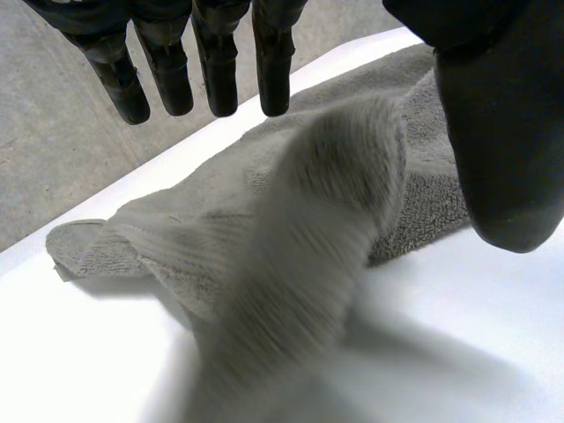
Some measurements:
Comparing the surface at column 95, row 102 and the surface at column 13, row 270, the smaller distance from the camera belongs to the surface at column 13, row 270.
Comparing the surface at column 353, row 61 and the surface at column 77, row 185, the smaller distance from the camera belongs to the surface at column 77, row 185.
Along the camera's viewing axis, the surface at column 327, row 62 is 846 mm out.
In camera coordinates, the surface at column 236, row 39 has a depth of 773 mm.
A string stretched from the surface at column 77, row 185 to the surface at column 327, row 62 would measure 623 mm.
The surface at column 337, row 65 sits 778 mm from the camera.
